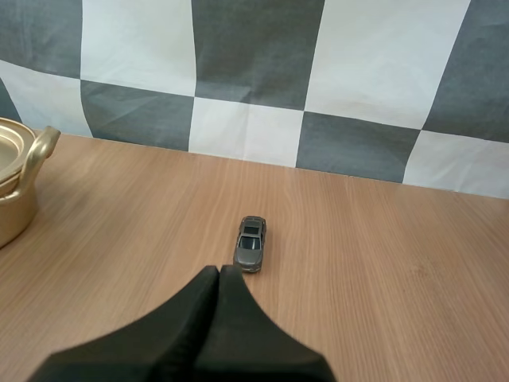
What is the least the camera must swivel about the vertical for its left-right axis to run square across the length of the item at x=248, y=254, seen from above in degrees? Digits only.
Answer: 2
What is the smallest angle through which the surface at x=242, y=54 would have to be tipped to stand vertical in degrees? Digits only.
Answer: 5
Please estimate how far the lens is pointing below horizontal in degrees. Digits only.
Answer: 35
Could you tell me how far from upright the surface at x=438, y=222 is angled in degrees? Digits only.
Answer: 90
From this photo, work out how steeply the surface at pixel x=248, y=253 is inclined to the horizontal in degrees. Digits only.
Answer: 14
